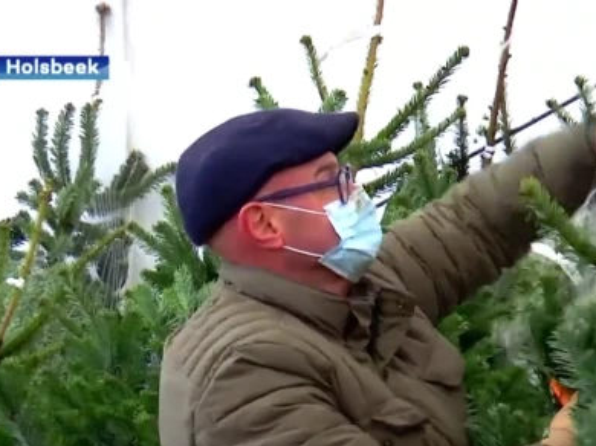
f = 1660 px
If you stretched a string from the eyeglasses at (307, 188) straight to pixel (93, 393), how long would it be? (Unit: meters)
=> 0.87 metres
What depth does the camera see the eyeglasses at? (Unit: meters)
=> 2.30 metres
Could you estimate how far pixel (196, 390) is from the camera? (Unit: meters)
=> 2.14 metres
